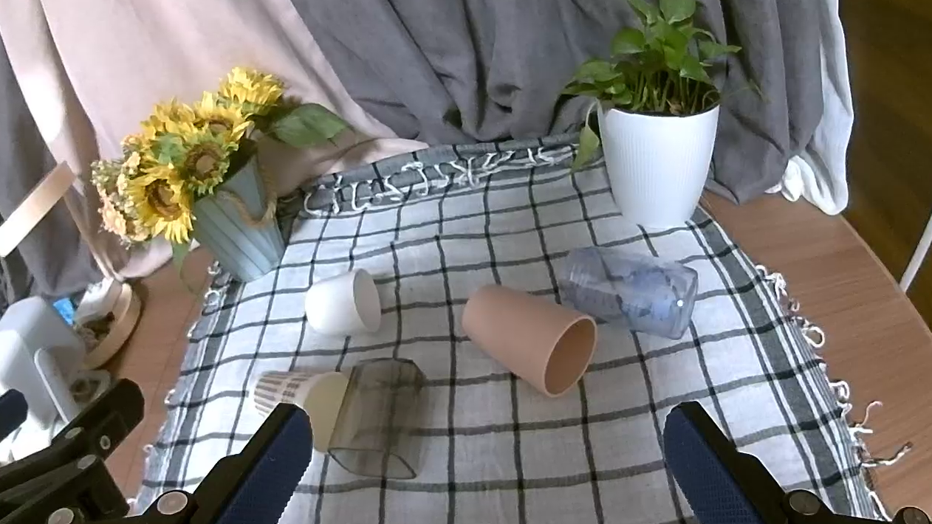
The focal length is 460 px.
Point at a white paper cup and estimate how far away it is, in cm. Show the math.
Position in the image: (342, 306)
Opposite edges: (338, 275), (347, 336)
Size in the image = √((347 − 338)² + (336 − 275)²) = 62 px
True size ≈ 6.4 cm
Distance = focal length × true size / size in the image = 460 × 6.4 / 62 = 47.5 cm
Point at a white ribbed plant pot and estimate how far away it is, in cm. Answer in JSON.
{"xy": [658, 156], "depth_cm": 44.7}
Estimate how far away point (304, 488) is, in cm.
36.1
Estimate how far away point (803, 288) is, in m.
0.419
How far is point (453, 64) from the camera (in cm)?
56.3
